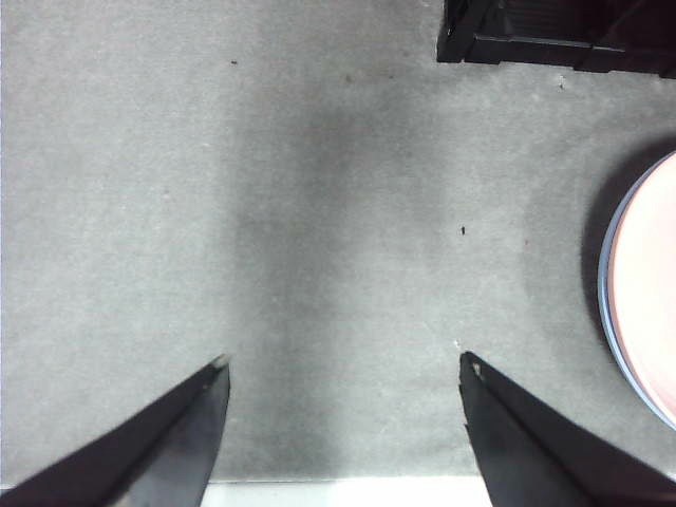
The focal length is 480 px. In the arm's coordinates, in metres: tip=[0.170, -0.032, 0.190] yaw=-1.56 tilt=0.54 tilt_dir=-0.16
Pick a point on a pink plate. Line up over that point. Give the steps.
Pink plate: pixel (655, 297)
Spot straight below the gripper: (319, 352)
Error right in the image ≈ 0.216 m
Error up in the image ≈ 0.034 m
Image right, in the arm's axes = (cos(yaw), sin(yaw)) = (cos(-1.56), sin(-1.56)) = (0.011, -1.000)
Image up, in the arm's axes = (-sin(yaw), cos(yaw)) = (1.000, 0.011)
Move = error right * image right + error up * image up = 0.216 * (0.011, -1.000) + 0.034 * (1.000, 0.011) = (0.036, -0.216) m
Goal = tip + move = (0.170, -0.032) + (0.036, -0.216) = (0.206, -0.248) m
Distance to move = sqrt(0.036^2 + (-0.216)^2) = 0.219 m
Already lined up (within 0.02 m)? 0.219 >= 0.02, so no
